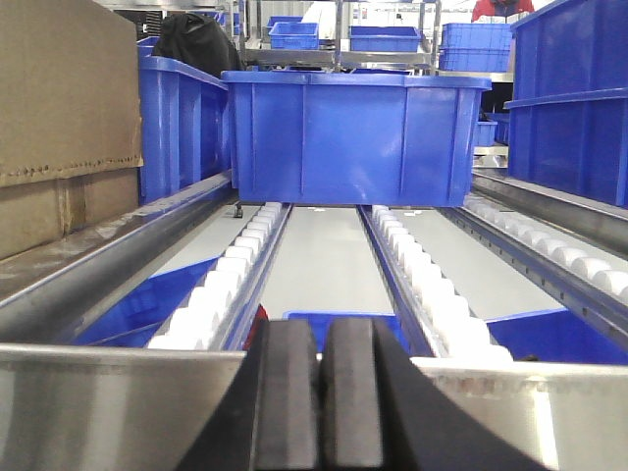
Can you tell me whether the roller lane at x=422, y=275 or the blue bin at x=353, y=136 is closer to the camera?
the roller lane
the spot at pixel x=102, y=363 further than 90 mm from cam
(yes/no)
yes
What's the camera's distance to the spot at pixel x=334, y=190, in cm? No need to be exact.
68 cm
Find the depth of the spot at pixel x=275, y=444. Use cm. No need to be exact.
7 cm
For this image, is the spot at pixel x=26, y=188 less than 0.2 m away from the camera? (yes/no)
no
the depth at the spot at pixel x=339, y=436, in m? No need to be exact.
0.08 m
